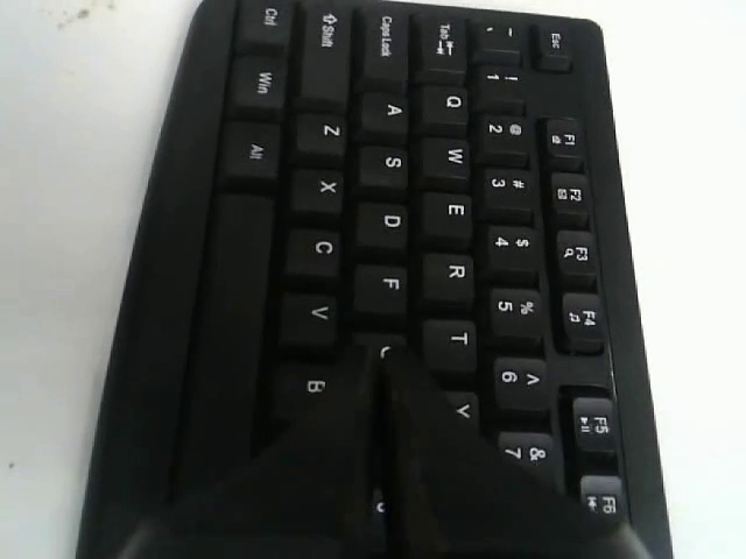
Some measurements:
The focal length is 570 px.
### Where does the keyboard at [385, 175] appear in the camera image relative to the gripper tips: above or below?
above

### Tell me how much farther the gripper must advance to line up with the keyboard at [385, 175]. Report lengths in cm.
6.7 centimetres

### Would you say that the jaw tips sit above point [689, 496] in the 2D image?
yes

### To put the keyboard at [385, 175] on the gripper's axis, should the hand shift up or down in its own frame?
up

